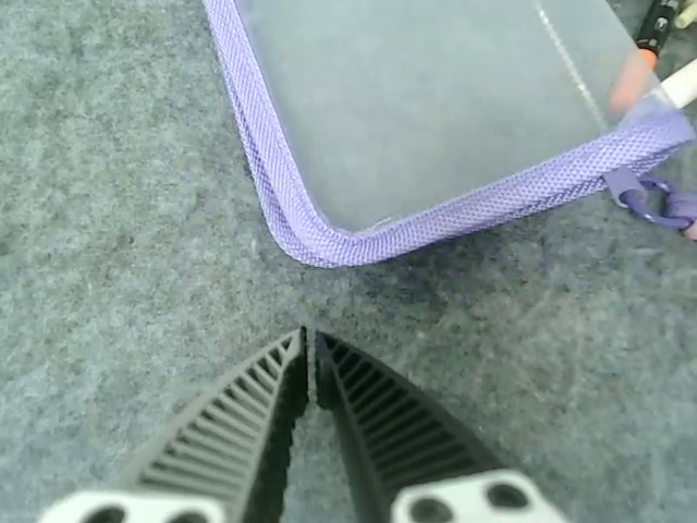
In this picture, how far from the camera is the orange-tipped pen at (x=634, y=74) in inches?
7.0 in
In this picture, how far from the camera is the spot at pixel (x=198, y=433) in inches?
3.6 in
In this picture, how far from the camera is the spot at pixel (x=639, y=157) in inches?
5.4 in
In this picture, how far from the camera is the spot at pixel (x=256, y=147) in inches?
6.2 in
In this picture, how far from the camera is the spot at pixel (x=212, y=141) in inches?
6.7 in
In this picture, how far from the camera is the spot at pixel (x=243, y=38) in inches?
6.4 in
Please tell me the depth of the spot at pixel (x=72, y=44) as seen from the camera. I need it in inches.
7.0 in
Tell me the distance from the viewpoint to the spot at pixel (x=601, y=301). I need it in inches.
6.4 in
